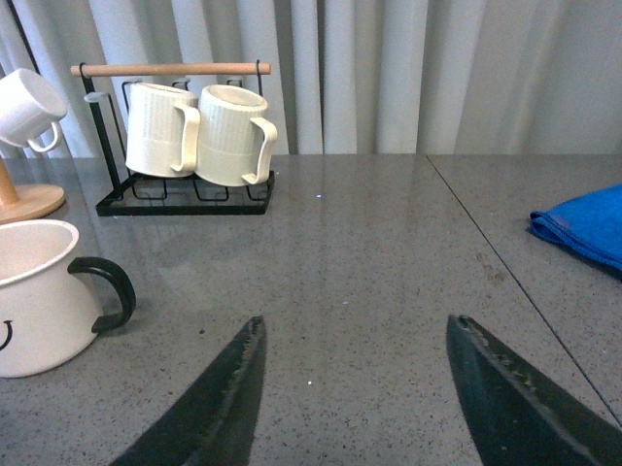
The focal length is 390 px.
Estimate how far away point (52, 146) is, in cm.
49.3
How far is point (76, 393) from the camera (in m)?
0.273
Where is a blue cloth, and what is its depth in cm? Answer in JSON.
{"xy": [586, 223], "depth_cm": 43.0}
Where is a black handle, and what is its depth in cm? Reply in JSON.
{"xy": [98, 266], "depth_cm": 27.7}
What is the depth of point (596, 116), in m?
0.716
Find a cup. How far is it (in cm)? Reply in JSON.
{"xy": [52, 316], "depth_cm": 26.9}
